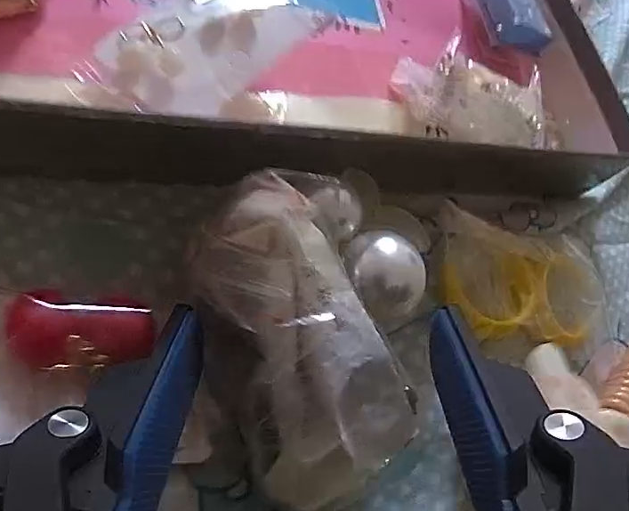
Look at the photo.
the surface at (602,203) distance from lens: 0.239 meters.
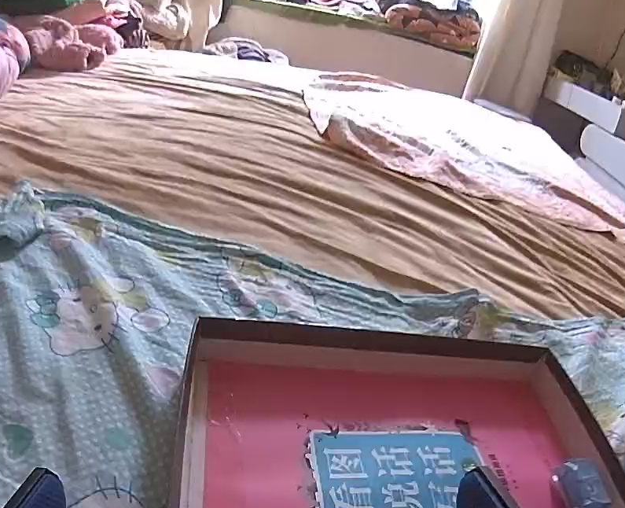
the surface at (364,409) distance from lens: 0.328 meters.
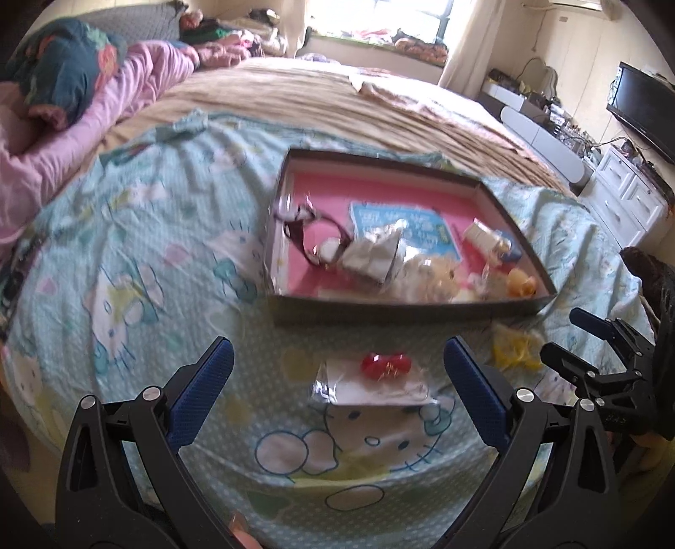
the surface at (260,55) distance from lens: 1.400 meters.
